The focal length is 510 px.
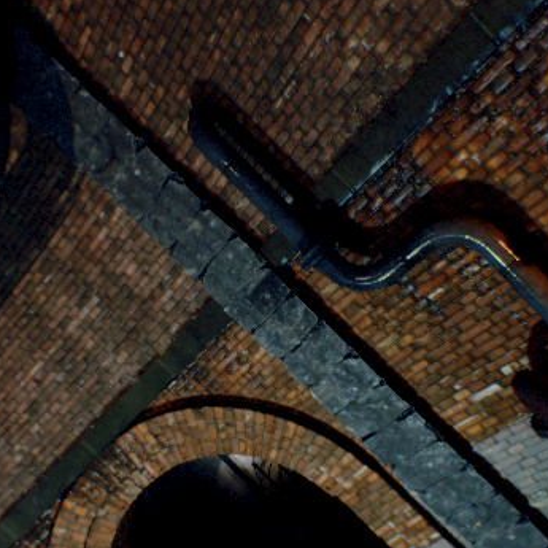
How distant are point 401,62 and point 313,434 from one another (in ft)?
11.4

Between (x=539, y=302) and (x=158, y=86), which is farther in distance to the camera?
(x=158, y=86)

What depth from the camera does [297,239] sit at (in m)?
4.16

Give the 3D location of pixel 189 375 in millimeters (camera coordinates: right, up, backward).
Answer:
(-929, -1137, -5481)

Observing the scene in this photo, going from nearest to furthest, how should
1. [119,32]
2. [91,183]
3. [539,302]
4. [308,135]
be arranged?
[539,302] → [308,135] → [119,32] → [91,183]

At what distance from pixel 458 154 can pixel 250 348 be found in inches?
106

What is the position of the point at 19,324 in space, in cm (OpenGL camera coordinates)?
(-289, -60, -567)

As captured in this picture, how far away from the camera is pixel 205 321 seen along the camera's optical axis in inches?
204

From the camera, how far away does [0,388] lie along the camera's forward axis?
5.73 m

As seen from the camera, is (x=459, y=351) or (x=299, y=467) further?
(x=299, y=467)

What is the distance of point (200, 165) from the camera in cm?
477

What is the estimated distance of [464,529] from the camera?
4929 millimetres

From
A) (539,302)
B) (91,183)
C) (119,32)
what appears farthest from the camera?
(91,183)

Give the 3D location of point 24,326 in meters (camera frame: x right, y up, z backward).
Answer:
(-2.84, -0.62, -5.67)

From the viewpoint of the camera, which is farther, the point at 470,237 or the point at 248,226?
the point at 248,226

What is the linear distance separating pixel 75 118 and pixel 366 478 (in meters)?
4.55

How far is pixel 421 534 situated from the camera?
5176 millimetres

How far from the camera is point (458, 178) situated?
153 inches

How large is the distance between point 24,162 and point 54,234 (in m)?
0.77

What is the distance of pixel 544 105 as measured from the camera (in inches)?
133

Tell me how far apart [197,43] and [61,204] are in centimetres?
221

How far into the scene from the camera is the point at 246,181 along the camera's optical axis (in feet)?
13.6

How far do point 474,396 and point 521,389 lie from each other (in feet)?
3.39
